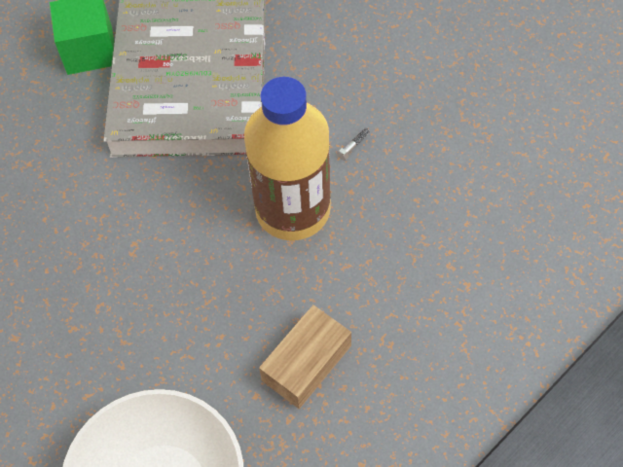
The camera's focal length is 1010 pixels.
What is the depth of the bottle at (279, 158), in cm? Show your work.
Real size ~ 5.7 cm
Opposite edges: (247, 160), (329, 156)
Size in the image = sqrt((329 - 247)**2 + (160 - 156)**2) = 82 px
Distance from the camera = focal length * real size / size in the image = 1010 * 5.7 / 82 = 70.2 cm
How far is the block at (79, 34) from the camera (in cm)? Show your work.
Real size ~ 4.7 cm
Opposite edges: (55, 39), (111, 28)
Size in the image = sqrt((111 - 55)**2 + (39 - 28)**2) = 57 px
Distance from the camera = focal length * real size / size in the image = 1010 * 4.7 / 57 = 83.3 cm
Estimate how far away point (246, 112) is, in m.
0.807
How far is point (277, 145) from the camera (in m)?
0.677
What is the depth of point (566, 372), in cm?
71.0
